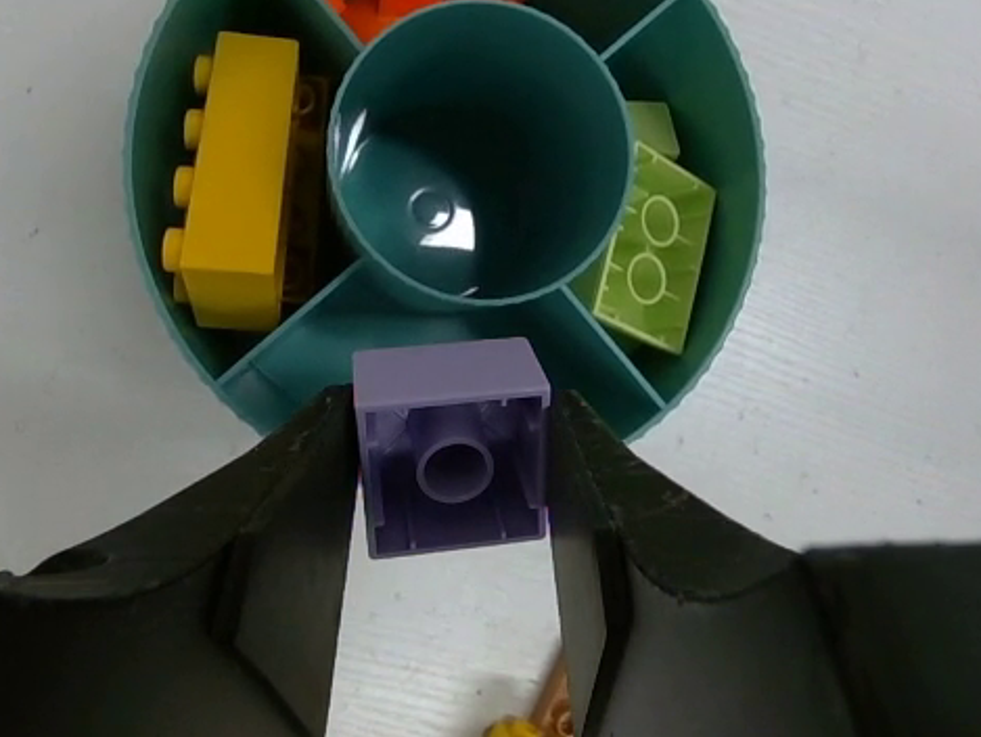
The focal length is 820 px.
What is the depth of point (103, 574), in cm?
6.8
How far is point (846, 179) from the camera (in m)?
0.310
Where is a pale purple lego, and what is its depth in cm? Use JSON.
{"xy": [448, 415], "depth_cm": 14.2}
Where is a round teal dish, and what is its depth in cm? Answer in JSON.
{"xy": [634, 7], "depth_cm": 21.4}
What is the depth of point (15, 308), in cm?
25.7
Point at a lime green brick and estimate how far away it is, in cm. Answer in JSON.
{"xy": [639, 285], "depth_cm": 20.7}
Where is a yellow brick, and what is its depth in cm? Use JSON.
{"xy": [231, 248], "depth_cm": 17.3}
